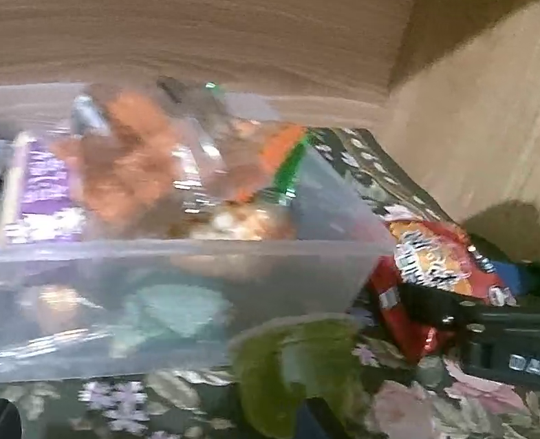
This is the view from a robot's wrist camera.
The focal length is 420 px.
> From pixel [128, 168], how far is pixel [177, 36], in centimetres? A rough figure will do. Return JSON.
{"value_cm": 22}
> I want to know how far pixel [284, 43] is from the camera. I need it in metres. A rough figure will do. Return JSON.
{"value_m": 0.36}
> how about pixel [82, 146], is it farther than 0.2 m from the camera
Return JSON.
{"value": false}
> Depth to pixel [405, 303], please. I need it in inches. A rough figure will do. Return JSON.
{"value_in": 8}
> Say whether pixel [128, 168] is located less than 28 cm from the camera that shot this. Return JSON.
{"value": true}
